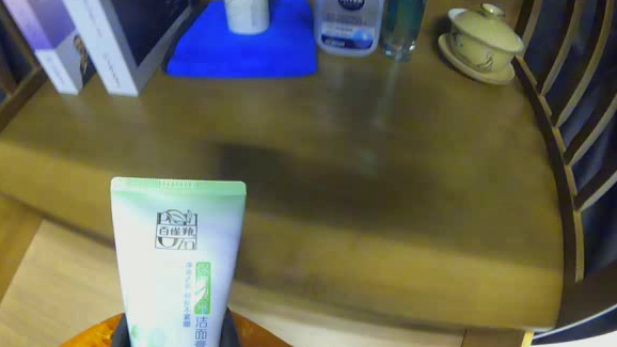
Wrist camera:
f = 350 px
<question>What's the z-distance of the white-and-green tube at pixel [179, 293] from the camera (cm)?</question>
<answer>About 10.3cm from the camera.</answer>
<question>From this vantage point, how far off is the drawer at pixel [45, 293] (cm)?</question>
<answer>The depth is 26.2cm.</answer>
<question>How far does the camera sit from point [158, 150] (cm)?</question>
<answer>I'd say 24.9cm.</answer>
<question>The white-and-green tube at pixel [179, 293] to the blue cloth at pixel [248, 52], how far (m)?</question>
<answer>It comes to 0.255m.</answer>
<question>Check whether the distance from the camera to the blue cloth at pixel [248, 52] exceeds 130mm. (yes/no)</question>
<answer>yes</answer>
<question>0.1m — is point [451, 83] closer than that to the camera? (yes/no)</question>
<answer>no</answer>
